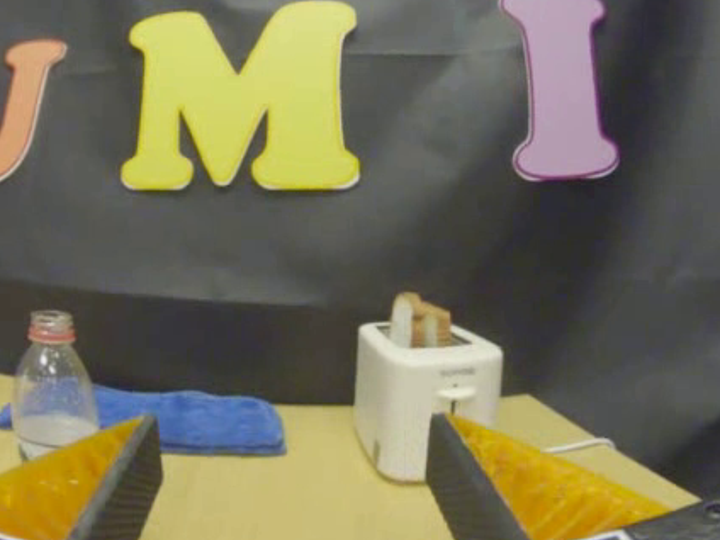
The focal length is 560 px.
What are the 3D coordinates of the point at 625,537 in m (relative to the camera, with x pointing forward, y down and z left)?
(0.078, 0.053, -0.047)

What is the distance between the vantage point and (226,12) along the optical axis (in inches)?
27.84

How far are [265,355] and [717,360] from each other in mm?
605

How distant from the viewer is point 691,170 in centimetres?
61.2

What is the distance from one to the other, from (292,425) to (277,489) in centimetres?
17.5

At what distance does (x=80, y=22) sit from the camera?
74.1 centimetres

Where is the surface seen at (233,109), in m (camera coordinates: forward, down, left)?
(0.698, -0.241, 0.164)

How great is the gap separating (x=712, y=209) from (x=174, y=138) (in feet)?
2.370

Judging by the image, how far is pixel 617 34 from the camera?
1.984ft

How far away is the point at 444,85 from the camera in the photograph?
2.121 feet

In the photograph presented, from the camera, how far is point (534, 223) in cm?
64.6

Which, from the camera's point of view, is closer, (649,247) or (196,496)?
(196,496)

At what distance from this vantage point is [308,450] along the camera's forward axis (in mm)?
599

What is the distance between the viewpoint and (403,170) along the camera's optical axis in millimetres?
659

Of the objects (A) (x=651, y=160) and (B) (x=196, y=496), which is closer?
(B) (x=196, y=496)

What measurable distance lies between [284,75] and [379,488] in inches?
22.51

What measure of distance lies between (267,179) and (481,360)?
14.89 inches

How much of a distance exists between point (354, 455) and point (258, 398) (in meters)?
0.202

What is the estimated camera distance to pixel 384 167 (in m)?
0.665

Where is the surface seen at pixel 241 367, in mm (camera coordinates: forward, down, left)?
(725, 148, 153)

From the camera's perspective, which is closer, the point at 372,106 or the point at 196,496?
the point at 196,496
